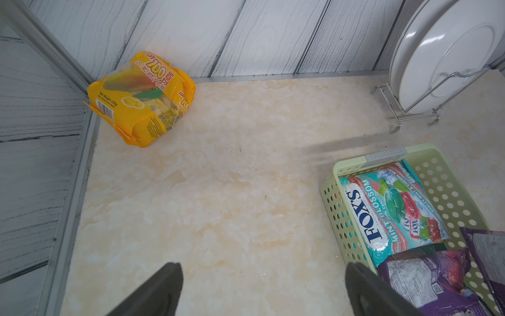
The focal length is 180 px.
- remaining stroke from the fingertips to the basket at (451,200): 7.1 in.
- lateral correction for the yellow bag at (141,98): Left: 8.7 in.
- depth at the yellow bag: 13.0 in.
- the basket side relative to gripper (left/right): Right.
